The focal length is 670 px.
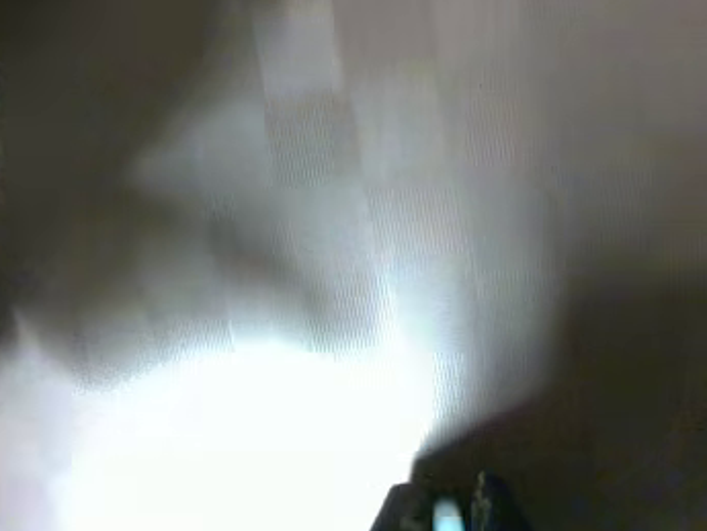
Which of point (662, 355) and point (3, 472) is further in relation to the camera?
point (3, 472)

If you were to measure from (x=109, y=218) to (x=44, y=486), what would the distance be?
0.05 metres

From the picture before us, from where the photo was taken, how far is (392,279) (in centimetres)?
9.3

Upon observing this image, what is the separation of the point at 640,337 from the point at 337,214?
45mm

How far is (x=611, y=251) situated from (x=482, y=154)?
0.02 meters

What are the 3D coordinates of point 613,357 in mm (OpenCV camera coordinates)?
(35, 12, 85)

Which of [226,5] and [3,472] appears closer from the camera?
[226,5]

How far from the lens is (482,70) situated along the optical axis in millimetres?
85

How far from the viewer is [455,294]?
0.298 ft

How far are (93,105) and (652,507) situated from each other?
0.322 ft

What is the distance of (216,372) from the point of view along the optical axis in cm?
10.4

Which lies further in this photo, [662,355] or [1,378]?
[1,378]

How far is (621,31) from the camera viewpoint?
0.261ft

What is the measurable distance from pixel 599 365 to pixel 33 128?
89 mm

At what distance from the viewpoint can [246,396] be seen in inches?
4.05

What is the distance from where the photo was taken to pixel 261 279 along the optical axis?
0.326ft

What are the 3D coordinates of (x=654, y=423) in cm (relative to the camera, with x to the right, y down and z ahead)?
(4.1, 2.2, 8.5)

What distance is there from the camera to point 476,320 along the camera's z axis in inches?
3.56

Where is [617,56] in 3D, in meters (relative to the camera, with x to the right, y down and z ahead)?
(0.033, -0.026, 0.080)

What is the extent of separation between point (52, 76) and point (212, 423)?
0.06m

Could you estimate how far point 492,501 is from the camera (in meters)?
0.09
